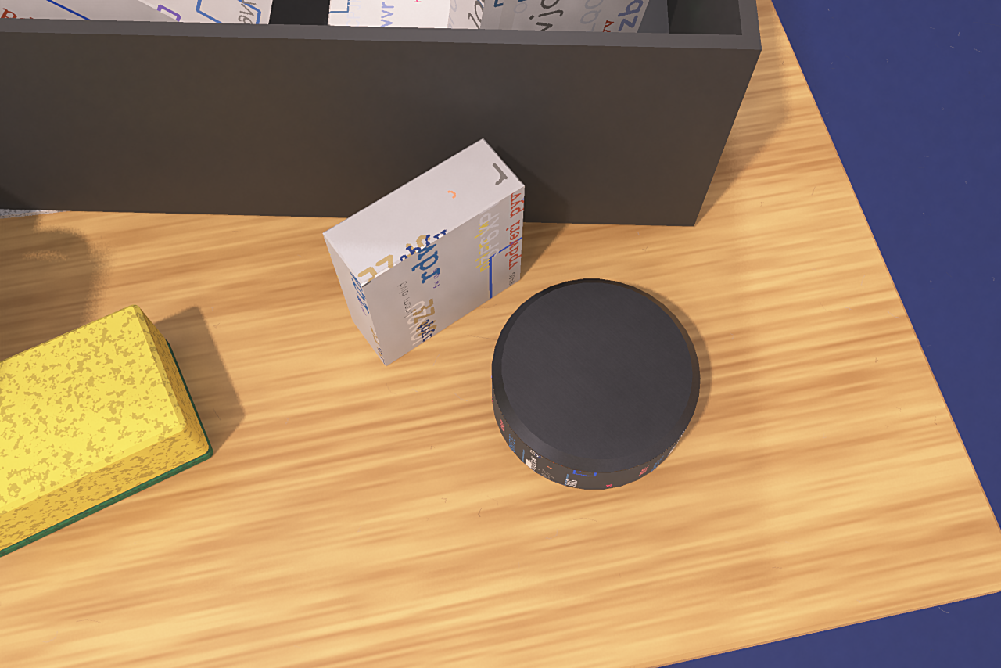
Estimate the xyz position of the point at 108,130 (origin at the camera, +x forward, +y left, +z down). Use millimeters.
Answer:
(370, 162, -84)

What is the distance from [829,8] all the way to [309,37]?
134.6cm

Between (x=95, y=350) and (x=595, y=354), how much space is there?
0.200 metres

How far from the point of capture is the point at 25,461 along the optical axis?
339 mm

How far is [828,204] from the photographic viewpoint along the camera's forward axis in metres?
0.435

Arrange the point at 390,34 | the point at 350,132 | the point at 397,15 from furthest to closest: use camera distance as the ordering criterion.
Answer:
the point at 397,15 > the point at 350,132 > the point at 390,34

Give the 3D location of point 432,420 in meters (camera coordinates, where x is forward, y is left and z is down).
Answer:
(0.388, 0.030, 0.037)

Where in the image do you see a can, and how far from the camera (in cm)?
(593, 383), 35.8 cm

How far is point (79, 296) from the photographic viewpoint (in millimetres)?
412

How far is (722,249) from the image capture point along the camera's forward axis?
42.4cm

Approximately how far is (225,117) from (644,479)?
227 mm

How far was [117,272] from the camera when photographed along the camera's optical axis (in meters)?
0.418

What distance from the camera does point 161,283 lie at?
0.415 metres

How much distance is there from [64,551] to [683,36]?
0.314m

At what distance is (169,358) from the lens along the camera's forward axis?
381 mm

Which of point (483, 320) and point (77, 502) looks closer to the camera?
point (77, 502)

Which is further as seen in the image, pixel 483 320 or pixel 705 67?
pixel 483 320

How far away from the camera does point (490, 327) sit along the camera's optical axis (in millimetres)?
407
